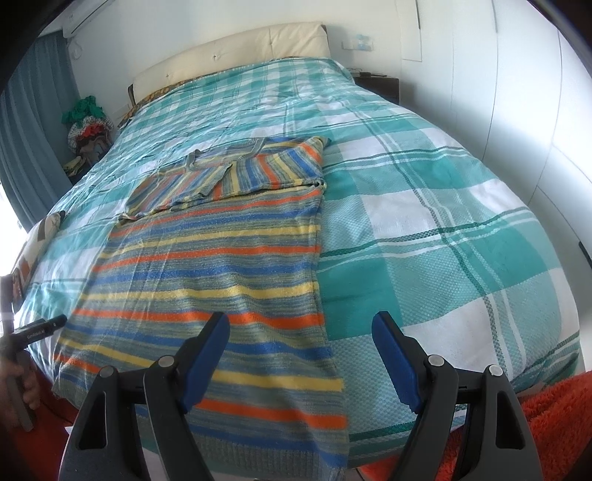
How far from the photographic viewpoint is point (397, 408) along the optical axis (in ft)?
0.383

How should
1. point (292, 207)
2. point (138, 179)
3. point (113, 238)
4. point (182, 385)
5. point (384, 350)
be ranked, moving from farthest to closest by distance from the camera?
point (138, 179)
point (113, 238)
point (292, 207)
point (384, 350)
point (182, 385)

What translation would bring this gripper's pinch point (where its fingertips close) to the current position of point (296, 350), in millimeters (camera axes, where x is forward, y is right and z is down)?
(26, -3, 33)

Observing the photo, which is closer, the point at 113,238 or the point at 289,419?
the point at 289,419

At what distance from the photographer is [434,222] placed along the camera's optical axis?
0.218m

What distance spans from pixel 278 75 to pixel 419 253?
145.1 cm

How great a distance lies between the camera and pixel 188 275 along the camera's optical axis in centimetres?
22.0

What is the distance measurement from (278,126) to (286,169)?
242 mm

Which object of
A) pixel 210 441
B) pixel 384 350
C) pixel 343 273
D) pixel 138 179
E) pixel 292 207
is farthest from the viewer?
pixel 138 179

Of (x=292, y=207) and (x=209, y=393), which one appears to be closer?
(x=209, y=393)

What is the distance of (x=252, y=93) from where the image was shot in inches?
40.03

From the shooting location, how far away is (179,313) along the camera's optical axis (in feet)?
0.619

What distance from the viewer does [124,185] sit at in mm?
473

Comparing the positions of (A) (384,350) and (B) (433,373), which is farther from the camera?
(A) (384,350)

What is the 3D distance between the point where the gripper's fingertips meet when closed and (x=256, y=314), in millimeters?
61

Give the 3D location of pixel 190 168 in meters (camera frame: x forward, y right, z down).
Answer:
(0.414, -0.228, -0.181)

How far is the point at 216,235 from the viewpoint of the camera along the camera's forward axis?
0.255 m

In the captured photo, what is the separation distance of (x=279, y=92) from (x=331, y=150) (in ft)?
2.796

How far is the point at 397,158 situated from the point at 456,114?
125.4 cm

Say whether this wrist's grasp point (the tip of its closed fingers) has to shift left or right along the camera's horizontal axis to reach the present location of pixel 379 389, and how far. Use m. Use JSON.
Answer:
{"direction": "right", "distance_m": 0.054}

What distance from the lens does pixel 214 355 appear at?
0.289 feet

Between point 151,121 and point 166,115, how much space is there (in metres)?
0.141

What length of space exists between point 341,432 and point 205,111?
1.354m

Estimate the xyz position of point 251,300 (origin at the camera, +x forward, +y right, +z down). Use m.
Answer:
(0.188, -0.041, 0.039)

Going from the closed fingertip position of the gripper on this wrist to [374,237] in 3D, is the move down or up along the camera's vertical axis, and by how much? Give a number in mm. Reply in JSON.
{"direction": "up", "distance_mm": 53}

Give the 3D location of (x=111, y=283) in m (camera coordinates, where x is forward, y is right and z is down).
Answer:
(0.232, -0.258, 0.039)

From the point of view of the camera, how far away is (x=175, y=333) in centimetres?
17.6
